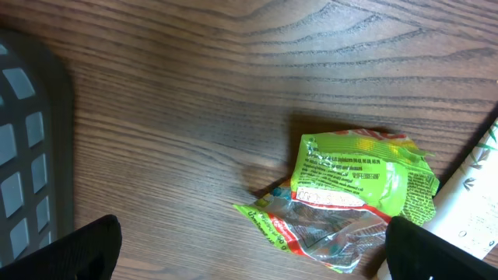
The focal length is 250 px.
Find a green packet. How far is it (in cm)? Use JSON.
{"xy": [363, 181], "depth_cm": 16.3}
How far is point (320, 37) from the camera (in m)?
0.18
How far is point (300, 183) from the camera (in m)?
0.18
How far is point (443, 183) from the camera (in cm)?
21.8
